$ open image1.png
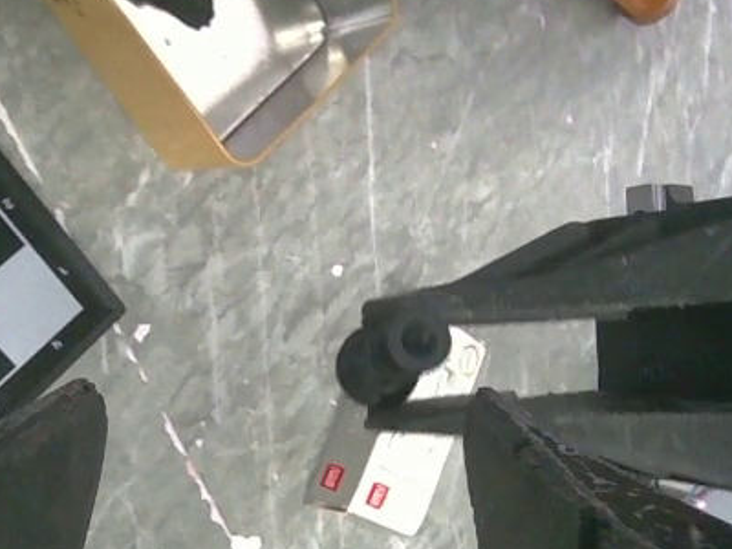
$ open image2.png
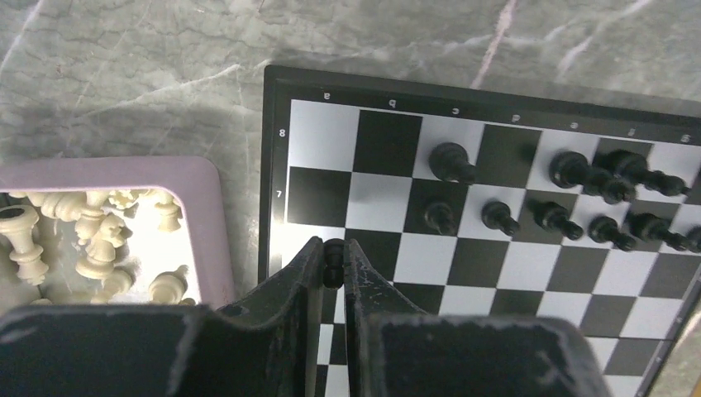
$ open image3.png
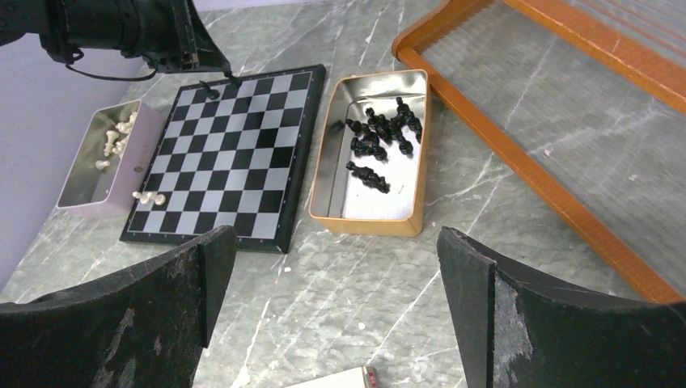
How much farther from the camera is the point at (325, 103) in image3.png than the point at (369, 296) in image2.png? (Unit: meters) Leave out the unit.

0.421

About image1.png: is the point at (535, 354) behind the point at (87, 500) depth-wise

yes

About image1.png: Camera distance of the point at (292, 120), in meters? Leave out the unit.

0.326

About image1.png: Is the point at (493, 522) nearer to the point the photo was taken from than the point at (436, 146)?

yes

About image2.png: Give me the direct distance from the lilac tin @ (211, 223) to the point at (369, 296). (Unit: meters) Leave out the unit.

0.122

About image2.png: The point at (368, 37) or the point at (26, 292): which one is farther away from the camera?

point at (26, 292)

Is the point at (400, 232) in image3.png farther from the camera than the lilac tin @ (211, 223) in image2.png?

yes

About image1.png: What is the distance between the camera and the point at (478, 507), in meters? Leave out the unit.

0.131

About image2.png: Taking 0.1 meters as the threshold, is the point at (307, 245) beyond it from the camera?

yes

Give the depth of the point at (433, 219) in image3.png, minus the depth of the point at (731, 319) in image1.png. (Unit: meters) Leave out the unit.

0.192

